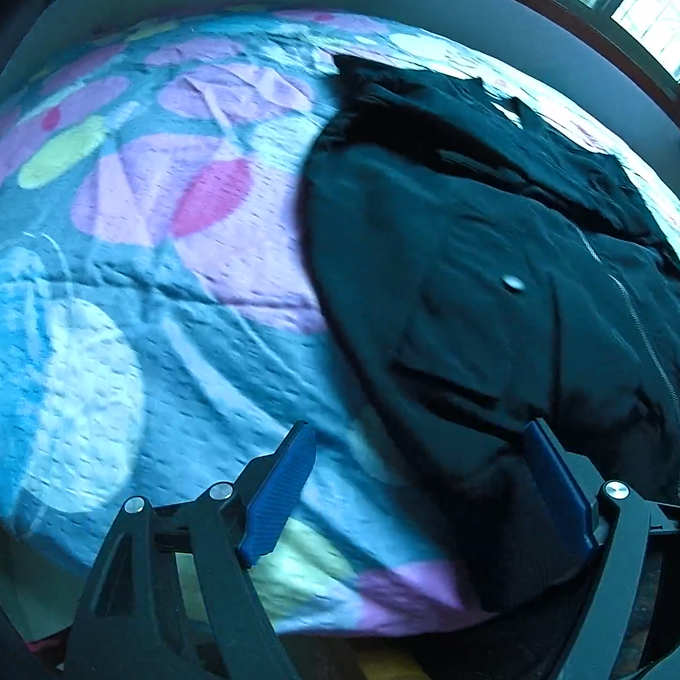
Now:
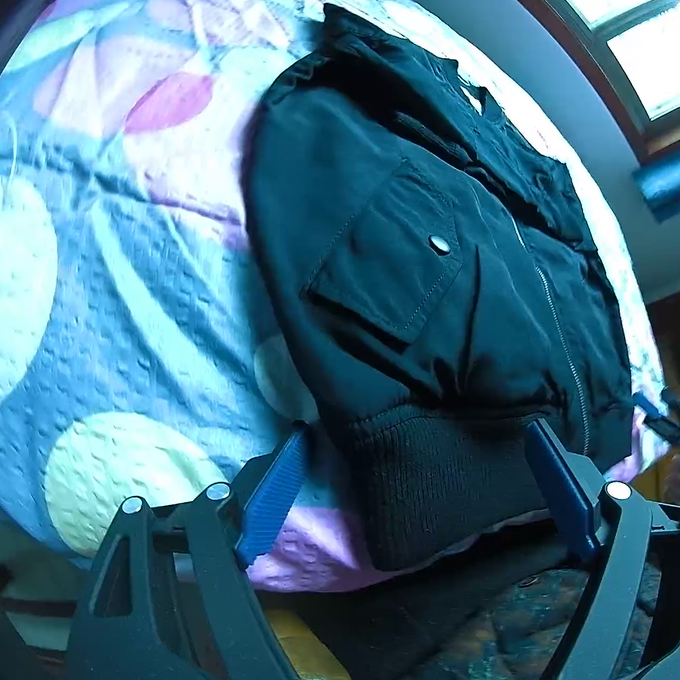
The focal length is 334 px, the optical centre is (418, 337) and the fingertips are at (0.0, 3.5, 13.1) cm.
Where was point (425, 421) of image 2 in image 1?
[523, 469]
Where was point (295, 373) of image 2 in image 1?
[391, 444]
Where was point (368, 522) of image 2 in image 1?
[474, 572]
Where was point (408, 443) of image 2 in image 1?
[508, 494]
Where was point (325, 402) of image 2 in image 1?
[425, 468]
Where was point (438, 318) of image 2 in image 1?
[522, 361]
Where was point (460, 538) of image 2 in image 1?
[565, 571]
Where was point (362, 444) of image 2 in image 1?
[463, 502]
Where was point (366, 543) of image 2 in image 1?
[473, 589]
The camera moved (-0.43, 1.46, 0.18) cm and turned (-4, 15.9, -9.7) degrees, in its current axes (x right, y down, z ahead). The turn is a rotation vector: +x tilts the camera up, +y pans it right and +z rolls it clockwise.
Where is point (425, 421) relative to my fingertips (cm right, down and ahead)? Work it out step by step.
Match in image 1: (523, 469)
Lens distortion: too large to triangulate
Depth ≈ 13.5 cm
Right of the camera = (x − centre x) × depth ÷ focal length = (425 − 418) × 13.5 ÷ 334 = 0.3 cm
Down from the camera = (y − centre y) × depth ÷ focal length = (421 − 337) × 13.5 ÷ 334 = 3.4 cm
Offset = (right, down, depth) − fingertips = (0.3, 3.4, 13.5) − (0.0, 3.5, 13.1) = (0.3, -0.1, 0.4) cm
Between the fingers? yes
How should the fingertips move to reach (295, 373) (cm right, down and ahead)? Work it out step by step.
Match in image 1: (391, 444)
Lens distortion: small
Corrected for the turn = (391, 444) rotated by (4, -15.9, 9.7) degrees = (278, 411)
Disparity in y = 411 − 373 = 38 px
Pixels from centre = 411 − 337 = 74 px
Depth = (focal length × move down − pixels from centre × move ahead) ÷ disparity = (334 × 1.46 − 74 × 0.18) ÷ 38 = (487.64 − 13.32) ÷ 38 = 474.32 ÷ 38 = 12.5 cm
Right of the camera ≈ -4.9 cm
Down from the camera ≈ 1.4 cm
Offset = (right, down, depth) − fingertips = (-4.9, 1.4, 12.5) − (0.0, 3.5, 13.1) = (-4.9, -2.1, -0.6) cm
Between the fingers? no
